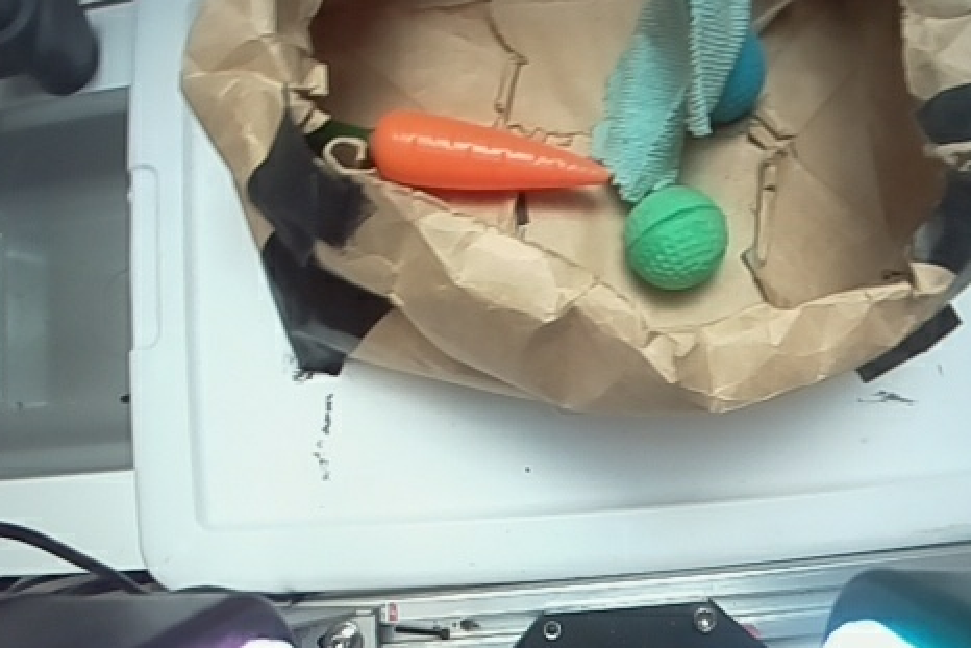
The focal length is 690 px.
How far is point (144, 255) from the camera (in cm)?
29.5
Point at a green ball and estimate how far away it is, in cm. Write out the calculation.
Position in the image: (674, 226)
Opposite edges: (676, 186), (676, 288)
Size in pixels = 288 − 186 = 102 px
Physical size ≈ 3.9 cm
Depth = focal length × physical size ÷ size in pixels = 690 × 3.9 ÷ 102 = 26.4 cm
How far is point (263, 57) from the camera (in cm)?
20.7
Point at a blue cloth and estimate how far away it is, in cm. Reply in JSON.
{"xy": [692, 28], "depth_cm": 23.8}
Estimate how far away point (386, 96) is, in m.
0.302
